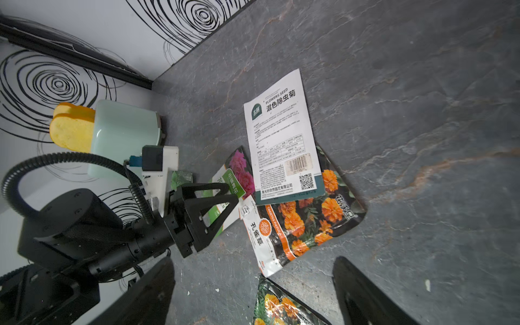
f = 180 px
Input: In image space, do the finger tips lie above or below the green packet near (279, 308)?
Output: Above
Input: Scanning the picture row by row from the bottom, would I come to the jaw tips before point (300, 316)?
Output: No
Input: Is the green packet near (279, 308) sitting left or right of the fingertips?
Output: Right
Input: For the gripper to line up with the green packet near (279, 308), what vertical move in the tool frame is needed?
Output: Down 19.9 cm
